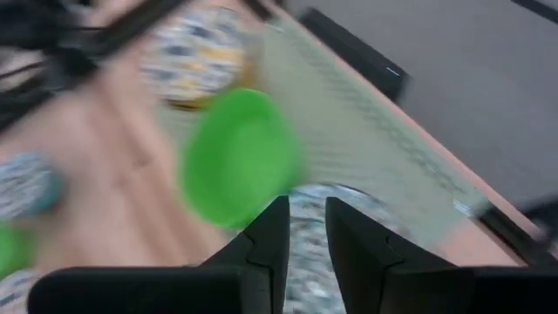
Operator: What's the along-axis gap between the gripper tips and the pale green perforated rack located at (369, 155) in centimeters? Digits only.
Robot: 20.6
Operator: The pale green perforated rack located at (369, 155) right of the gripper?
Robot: yep
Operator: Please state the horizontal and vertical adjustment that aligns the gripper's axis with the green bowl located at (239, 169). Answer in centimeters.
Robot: left: 5.1 and down: 5.0
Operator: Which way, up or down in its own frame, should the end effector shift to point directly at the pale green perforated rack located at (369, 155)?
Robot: down
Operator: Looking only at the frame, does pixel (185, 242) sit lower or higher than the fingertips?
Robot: lower
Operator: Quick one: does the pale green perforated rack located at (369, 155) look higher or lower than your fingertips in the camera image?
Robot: higher
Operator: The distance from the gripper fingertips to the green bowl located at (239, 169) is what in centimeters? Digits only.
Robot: 17.4
